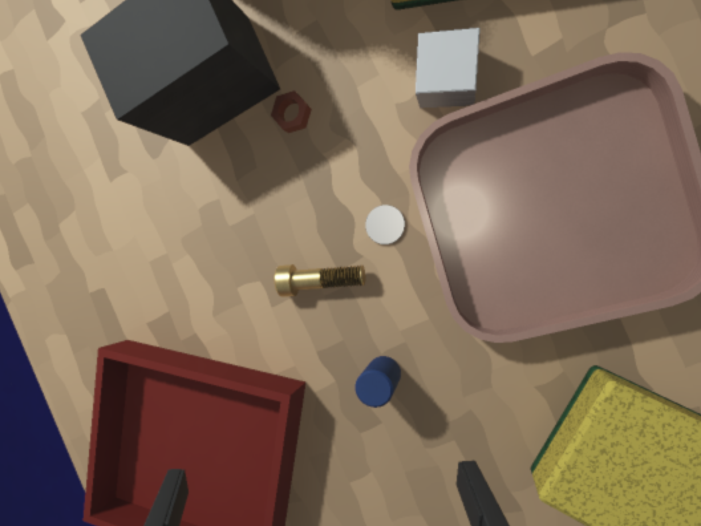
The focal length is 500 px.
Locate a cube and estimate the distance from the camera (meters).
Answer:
[446,68], 0.209 meters

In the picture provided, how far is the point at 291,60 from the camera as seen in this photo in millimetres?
247

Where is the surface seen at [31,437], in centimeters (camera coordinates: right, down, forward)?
(-96.5, 52.8, 140.0)

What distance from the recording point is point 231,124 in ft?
0.837

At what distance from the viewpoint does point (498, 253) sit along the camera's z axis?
22.7cm

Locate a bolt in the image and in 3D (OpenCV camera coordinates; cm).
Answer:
(316, 278), at (-1.6, 0.8, 23.5)

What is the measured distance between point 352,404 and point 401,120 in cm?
13.8

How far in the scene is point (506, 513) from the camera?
0.761 feet

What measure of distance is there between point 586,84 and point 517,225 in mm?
61

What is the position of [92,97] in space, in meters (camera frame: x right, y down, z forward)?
(-0.144, -0.092, 0.273)

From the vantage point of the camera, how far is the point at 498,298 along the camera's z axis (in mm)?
227

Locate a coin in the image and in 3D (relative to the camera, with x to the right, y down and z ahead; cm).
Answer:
(385,225), at (1.6, -1.7, 23.8)

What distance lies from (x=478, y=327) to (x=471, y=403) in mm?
38

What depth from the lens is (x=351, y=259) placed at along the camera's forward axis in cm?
24.4

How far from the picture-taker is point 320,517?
251 mm

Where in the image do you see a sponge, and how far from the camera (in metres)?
(669, 489), 0.191 metres

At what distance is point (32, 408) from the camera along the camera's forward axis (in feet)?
4.578

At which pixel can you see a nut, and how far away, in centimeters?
(283, 105), 24.4 centimeters

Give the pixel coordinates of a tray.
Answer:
[198,441]
